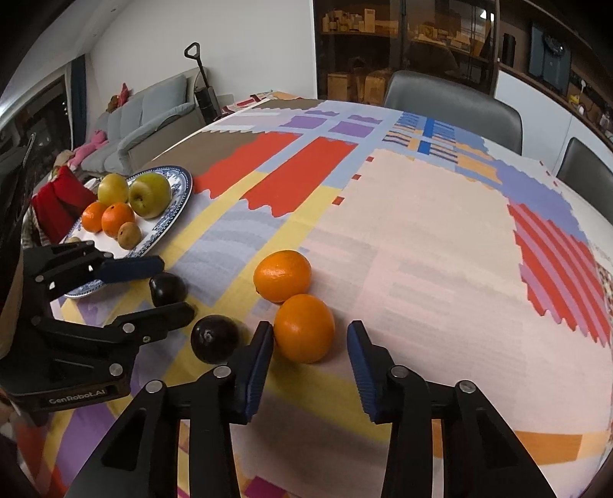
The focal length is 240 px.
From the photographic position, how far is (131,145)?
1.124m

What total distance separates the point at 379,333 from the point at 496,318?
0.304 ft

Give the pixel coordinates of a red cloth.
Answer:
[58,203]

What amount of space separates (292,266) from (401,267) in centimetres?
8.0

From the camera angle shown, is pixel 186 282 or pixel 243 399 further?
pixel 186 282

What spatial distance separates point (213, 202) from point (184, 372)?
0.164 meters

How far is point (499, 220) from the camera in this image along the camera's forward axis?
19.0 centimetres

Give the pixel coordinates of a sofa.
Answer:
[146, 123]

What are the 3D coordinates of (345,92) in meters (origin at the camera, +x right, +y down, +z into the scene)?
(0.182, -0.897, 0.991)

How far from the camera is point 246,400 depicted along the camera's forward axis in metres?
0.067

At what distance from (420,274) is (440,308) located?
0.095ft

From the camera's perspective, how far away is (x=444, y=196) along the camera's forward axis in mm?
213

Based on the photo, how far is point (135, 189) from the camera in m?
0.179

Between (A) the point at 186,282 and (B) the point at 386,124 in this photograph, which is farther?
(B) the point at 386,124

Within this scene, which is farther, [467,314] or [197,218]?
[197,218]

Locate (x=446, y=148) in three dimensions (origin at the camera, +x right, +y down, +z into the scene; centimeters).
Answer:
(21.5, -18.2, 29.5)

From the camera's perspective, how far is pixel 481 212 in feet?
0.650

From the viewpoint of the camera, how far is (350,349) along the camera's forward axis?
0.366 feet

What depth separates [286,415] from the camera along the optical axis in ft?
0.343
